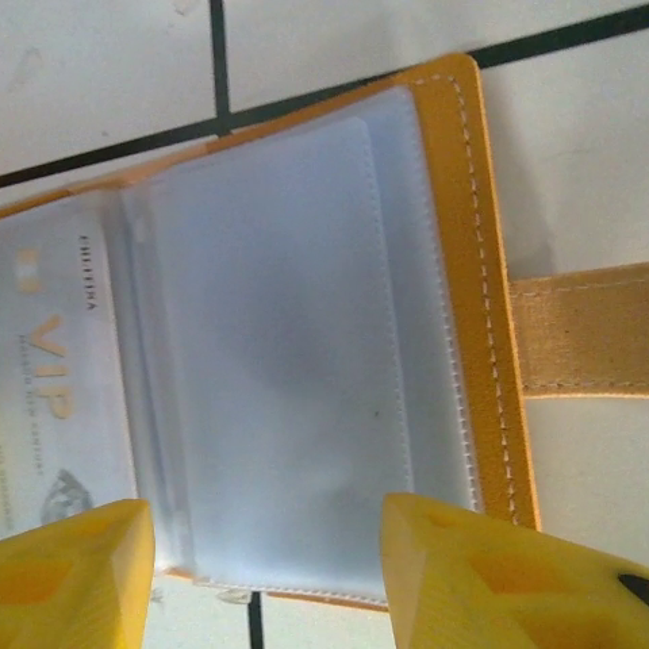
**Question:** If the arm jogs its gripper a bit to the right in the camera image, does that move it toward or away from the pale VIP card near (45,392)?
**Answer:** away from

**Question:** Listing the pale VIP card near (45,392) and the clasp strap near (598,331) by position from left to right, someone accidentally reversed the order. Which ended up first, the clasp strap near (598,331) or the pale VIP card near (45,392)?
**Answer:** the clasp strap

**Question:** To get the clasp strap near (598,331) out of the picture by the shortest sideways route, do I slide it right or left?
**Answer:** right

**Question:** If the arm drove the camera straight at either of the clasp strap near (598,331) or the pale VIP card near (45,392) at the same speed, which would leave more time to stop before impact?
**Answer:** the pale VIP card

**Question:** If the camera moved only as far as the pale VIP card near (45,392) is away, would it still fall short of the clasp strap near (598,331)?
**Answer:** no

